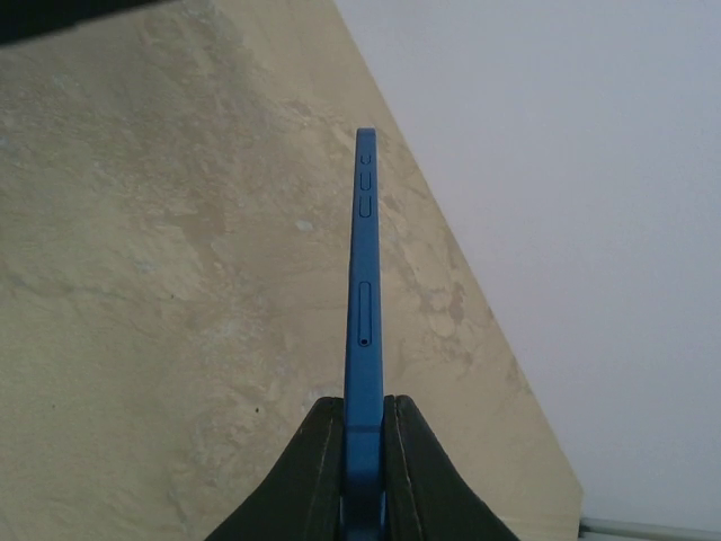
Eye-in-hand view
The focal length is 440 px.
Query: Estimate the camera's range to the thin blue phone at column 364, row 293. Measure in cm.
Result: 10.4
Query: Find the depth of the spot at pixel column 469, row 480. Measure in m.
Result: 0.379
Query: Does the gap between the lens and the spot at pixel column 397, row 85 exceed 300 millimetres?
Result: Yes.
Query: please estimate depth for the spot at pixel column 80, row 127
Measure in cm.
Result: 21.3
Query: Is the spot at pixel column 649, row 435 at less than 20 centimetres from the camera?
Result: No.
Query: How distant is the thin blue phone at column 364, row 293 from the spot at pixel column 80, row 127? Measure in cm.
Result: 19.0
